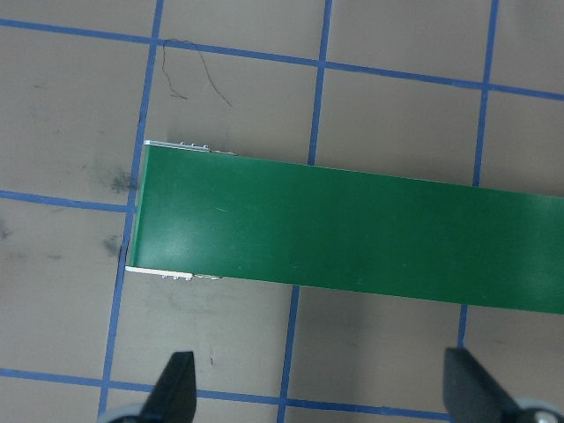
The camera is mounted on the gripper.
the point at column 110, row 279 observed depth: 55.8 centimeters
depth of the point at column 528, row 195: 52.1 centimeters
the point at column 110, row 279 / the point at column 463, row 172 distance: 52.2 centimeters
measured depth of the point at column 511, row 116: 60.0 centimeters
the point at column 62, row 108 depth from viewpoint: 56.8 centimeters
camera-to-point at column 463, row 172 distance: 59.1 centimeters
